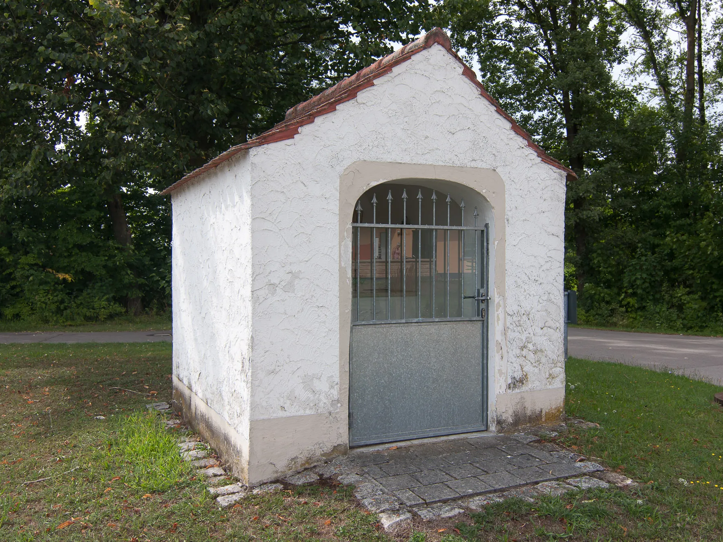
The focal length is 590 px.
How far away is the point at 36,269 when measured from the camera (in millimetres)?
16325

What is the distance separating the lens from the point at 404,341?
5221 millimetres

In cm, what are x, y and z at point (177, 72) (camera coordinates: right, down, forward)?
(-314, -338, 997)

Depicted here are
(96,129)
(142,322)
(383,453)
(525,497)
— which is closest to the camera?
(525,497)

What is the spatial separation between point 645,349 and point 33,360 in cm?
1194

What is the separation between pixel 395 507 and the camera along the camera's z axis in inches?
154

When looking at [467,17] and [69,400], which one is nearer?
[69,400]

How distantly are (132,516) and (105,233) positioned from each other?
51.0ft

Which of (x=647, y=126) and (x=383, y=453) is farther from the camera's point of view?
(x=647, y=126)

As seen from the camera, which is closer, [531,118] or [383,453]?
[383,453]

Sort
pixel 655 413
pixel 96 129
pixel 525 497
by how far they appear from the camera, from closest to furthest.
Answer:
pixel 525 497
pixel 655 413
pixel 96 129

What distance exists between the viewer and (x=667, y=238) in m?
17.0

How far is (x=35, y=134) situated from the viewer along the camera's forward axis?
10.5m

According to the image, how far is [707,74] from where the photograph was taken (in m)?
20.0

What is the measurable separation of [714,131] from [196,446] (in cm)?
1805

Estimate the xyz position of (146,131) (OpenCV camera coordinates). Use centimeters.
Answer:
(-368, -239, 1001)

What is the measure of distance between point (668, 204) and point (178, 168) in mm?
14329

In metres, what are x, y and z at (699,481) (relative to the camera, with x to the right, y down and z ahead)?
(2.58, 1.60, 4.58)

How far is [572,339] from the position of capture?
14.2m

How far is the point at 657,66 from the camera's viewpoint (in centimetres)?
2015

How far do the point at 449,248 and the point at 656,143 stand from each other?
1536cm

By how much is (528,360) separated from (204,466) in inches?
121

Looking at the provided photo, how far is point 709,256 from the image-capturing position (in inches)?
619
